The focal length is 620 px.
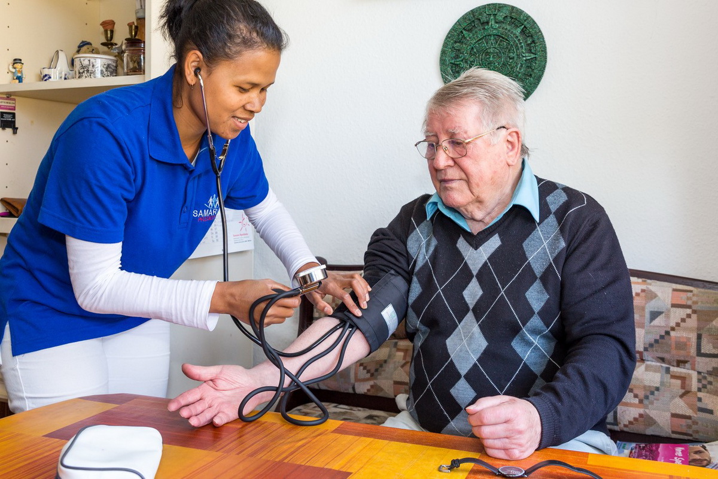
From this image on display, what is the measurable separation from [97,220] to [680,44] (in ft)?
5.01

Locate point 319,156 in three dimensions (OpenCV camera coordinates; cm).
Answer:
(-14, -29, 217)

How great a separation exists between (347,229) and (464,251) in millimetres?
825

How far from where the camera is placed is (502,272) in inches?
51.8

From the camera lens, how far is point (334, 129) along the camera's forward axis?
2.14m

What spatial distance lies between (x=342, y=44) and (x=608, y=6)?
0.84 meters

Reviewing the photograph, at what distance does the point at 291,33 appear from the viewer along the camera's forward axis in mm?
2176

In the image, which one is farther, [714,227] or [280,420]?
[714,227]

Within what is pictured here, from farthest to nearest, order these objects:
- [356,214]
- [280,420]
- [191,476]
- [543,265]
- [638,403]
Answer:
1. [356,214]
2. [638,403]
3. [543,265]
4. [280,420]
5. [191,476]

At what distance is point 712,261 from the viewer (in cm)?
169

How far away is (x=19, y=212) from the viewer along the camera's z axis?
204 cm

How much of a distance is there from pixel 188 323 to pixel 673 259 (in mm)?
1336

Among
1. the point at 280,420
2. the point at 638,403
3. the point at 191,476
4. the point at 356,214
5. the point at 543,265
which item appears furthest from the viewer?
the point at 356,214

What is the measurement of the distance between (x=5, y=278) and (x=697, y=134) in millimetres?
1736

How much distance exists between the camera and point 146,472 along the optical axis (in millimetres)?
760

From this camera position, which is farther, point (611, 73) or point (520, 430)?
point (611, 73)

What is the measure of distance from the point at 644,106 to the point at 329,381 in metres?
1.22

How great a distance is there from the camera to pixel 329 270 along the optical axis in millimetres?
2029

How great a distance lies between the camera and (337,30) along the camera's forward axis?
2.11 m

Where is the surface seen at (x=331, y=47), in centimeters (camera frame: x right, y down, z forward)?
(-9, -65, 212)

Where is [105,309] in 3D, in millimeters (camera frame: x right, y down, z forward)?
(-465, 129, 1140)

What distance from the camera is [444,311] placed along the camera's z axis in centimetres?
135

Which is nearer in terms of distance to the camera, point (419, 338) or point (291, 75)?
point (419, 338)
